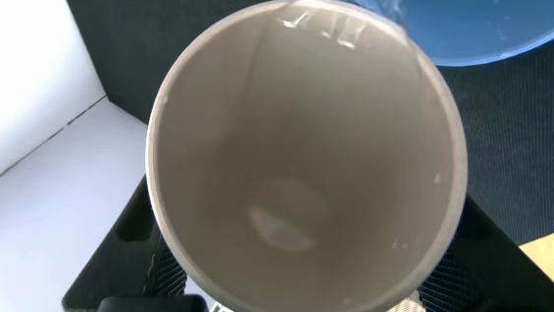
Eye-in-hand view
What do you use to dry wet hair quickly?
A hair dryer.

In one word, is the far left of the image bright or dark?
Bright.

What's the extra depth of the point at <80, 145> beyond the point at <22, 23>?
5.5 inches

Is the point at <533, 130> nearer the camera than the point at <146, 126> is? (yes/no)
yes

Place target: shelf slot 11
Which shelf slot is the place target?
The place target is shelf slot 11.

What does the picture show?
A close-up view into a beige-grey cup held in front of black gripper fingers, with part of a blue object on a dark surface behind it.

The point at <26, 48> or the point at <503, 22>, which one's closer?
the point at <503, 22>

